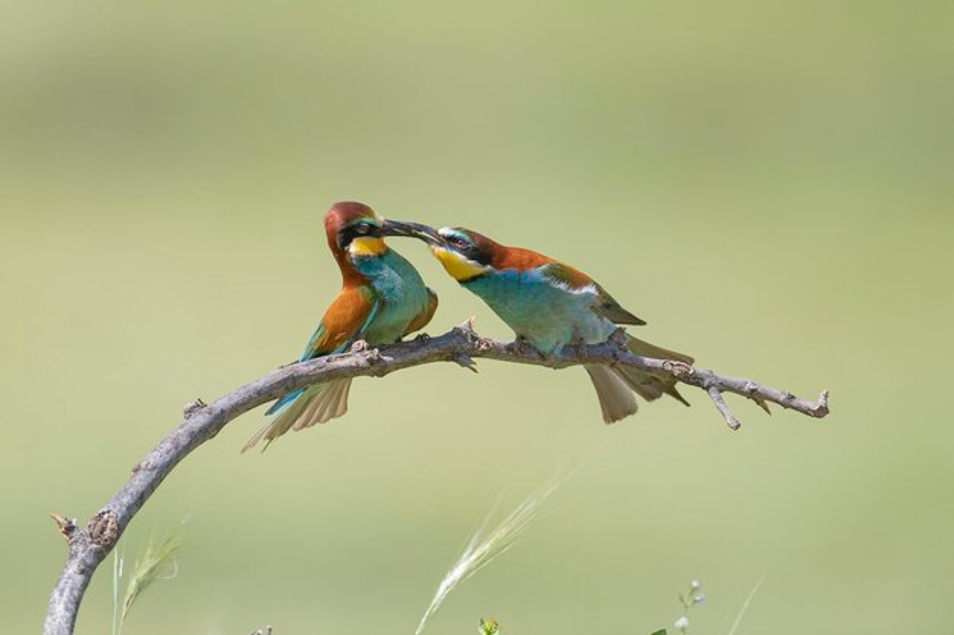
Q1. Tell me the distance from the viewpoint to the bee-eater at (x=547, y=309). In feet, please.
A1. 6.2

Q2. Compute the norm of the vector from the spot at (x=204, y=414) to the bee-eater at (x=547, y=309). In feet, please.
A2. 1.2

Q3. What's the straight distance from the spot at (x=396, y=357) over to the spot at (x=576, y=291) in feet?
A3. 0.7

Q4. Am I right that the spot at (x=204, y=414) is closer to the camera than the spot at (x=509, y=273), or not?
A4. yes

Q5. How far away does the spot at (x=576, y=291) sit from the point where this was shot in feet?
A5. 6.3

Q6. Taking 3 ft as the threshold, is the spot at (x=396, y=357) beyond it from the camera?
A6. yes

